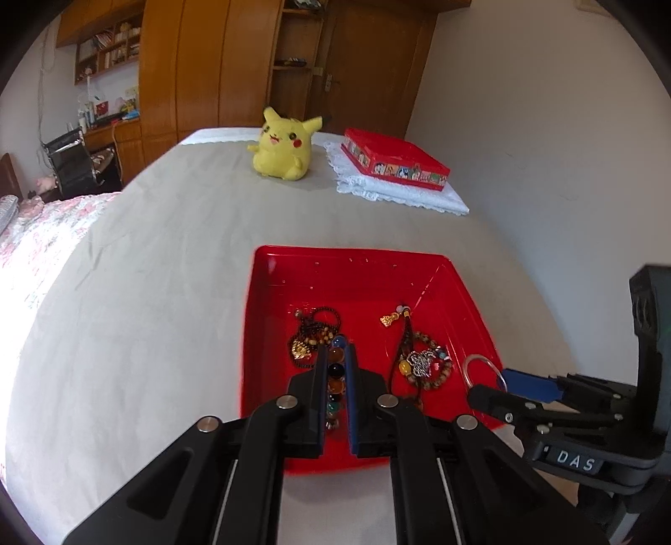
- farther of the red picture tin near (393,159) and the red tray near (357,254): the red picture tin
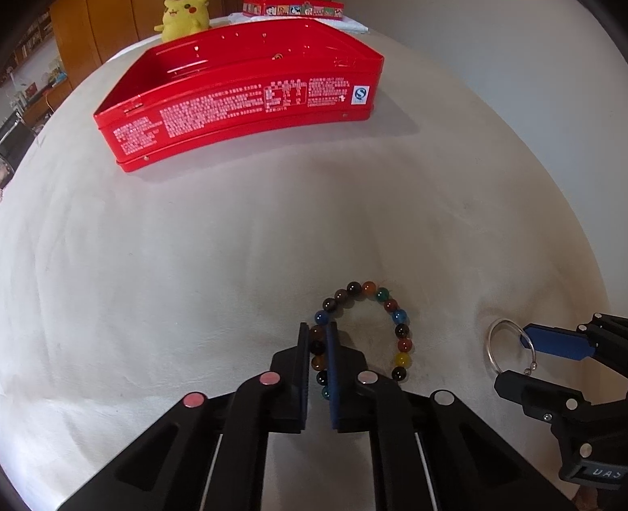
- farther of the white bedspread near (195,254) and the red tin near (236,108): the red tin
